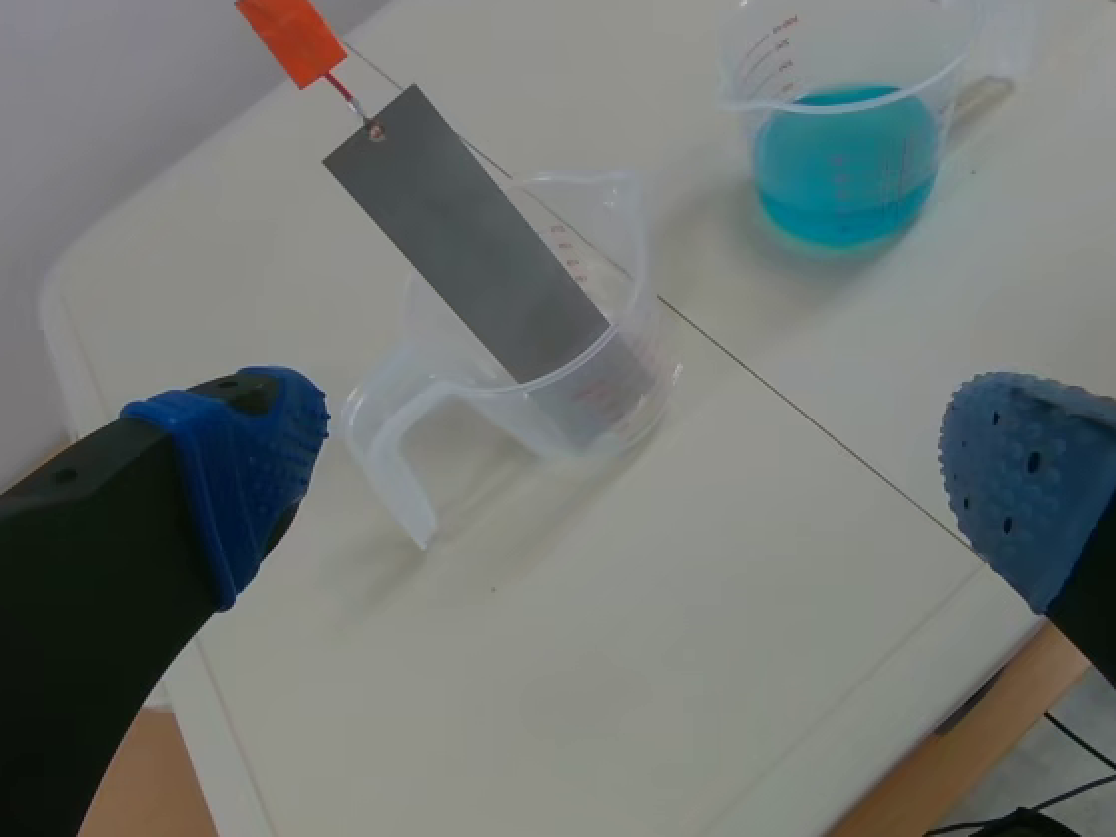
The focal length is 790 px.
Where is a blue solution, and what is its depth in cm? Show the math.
Location: (845, 180)
Edges: (757, 185), (936, 165)
Span in pixels = sqrt((936 - 757)^2 + (185 - 165)^2) = 180 px
Real span: about 7.2 cm
Distance from the camera = focal length * real span / span in pixels = 790 * 7.2 / 180 = 31.6 cm
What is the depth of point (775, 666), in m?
0.271
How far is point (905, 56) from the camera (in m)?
0.333
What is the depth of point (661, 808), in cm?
25.8
